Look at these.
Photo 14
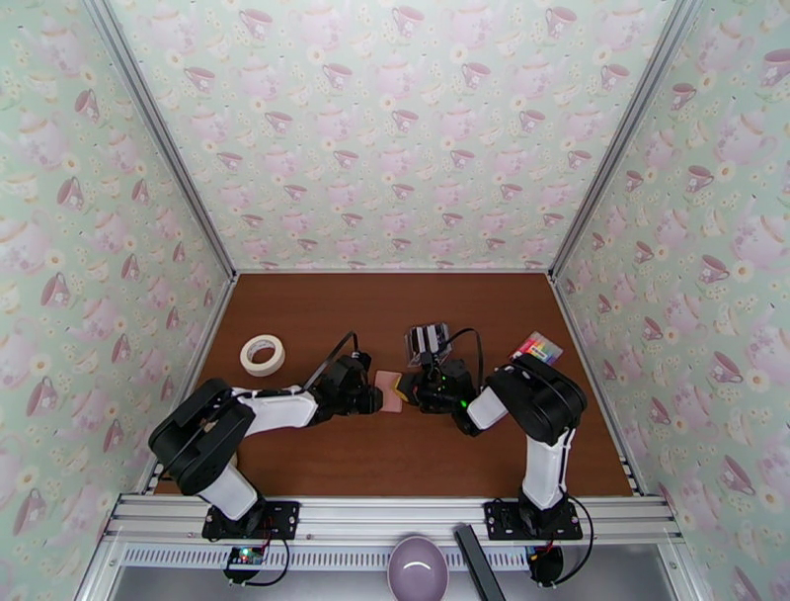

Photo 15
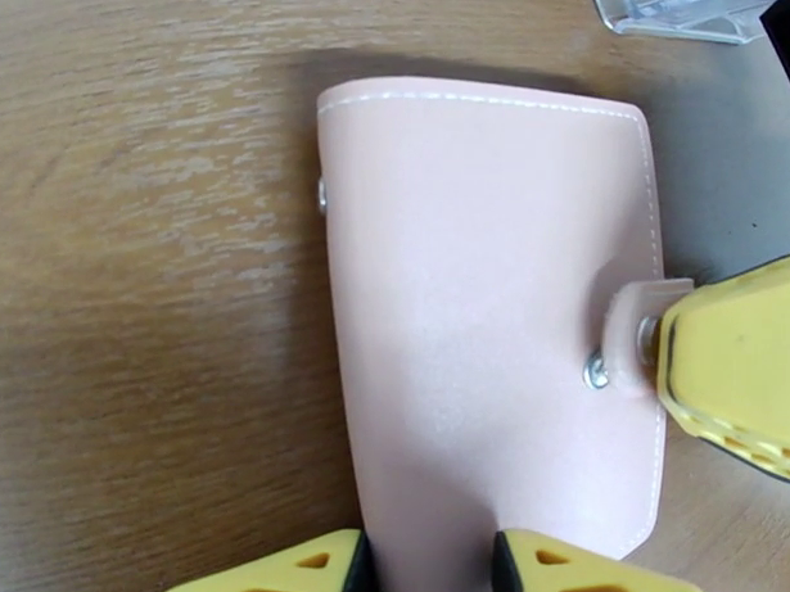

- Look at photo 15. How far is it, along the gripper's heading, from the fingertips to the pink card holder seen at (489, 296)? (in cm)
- ~1.9 centimeters
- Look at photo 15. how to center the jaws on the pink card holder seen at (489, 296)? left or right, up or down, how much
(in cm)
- 0.5 centimeters right, 4.1 centimeters up
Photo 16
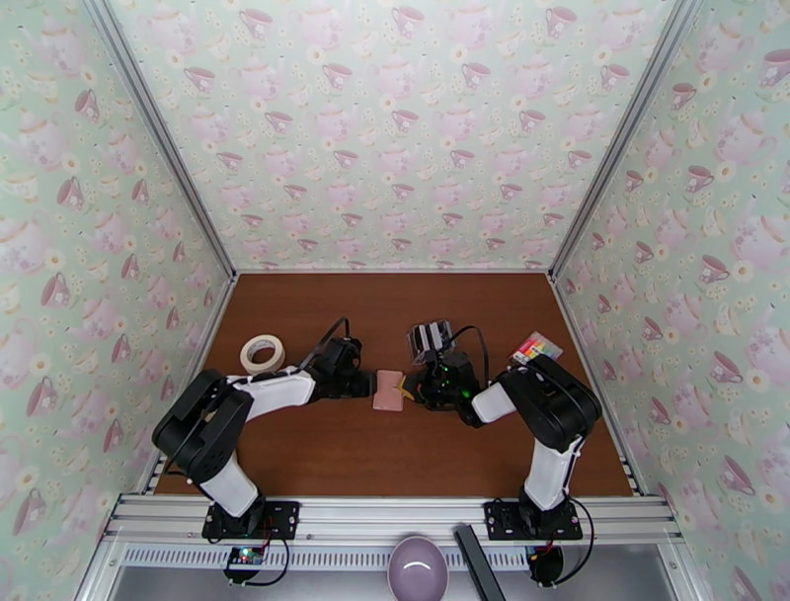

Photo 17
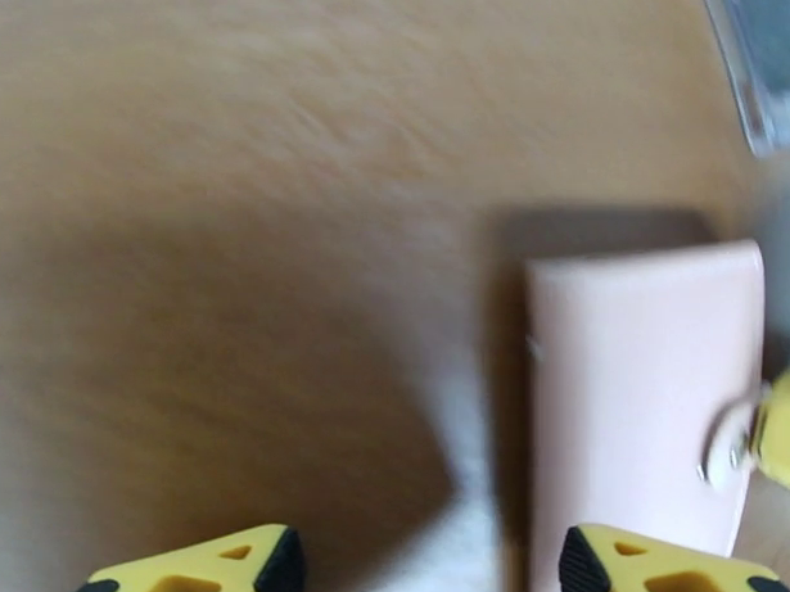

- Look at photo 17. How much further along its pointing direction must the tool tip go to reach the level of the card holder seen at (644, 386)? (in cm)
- ~2.7 centimeters
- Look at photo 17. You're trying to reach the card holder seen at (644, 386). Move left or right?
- Right
